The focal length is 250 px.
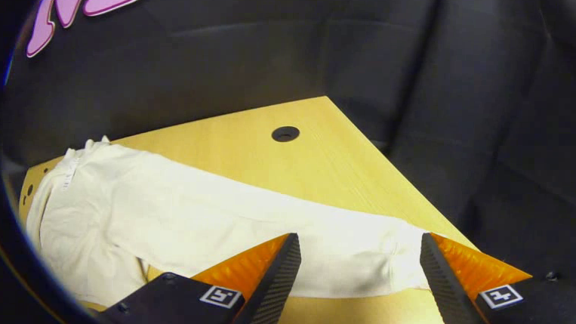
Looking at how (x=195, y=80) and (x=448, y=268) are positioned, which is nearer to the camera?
(x=448, y=268)

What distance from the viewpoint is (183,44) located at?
14.28 inches

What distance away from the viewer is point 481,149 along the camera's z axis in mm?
404

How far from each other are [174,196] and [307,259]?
0.217m

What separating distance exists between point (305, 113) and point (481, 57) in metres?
0.389

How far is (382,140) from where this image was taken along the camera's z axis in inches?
23.67

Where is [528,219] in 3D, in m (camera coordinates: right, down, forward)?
(0.493, 0.172, 0.312)

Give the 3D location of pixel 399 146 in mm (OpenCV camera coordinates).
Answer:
(277, -39, 552)

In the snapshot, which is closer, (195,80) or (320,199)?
(320,199)

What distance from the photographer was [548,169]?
0.867ft

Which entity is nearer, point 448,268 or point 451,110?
point 448,268

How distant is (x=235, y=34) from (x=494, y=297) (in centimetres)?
48.4

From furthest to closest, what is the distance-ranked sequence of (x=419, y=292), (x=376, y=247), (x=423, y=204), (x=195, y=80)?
(x=195, y=80), (x=423, y=204), (x=376, y=247), (x=419, y=292)

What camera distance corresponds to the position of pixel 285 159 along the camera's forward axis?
0.378 meters

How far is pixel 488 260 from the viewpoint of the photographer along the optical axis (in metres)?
0.079

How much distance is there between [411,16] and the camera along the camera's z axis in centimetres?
37.6

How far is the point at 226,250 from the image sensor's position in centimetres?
25.5

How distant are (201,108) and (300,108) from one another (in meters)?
0.218

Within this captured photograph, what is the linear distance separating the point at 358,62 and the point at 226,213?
0.433m

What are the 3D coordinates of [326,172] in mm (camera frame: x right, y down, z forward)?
(55, 17, 343)

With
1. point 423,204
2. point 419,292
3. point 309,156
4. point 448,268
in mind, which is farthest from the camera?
point 309,156

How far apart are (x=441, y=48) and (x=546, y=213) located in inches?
18.56

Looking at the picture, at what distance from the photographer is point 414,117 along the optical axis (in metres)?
0.484
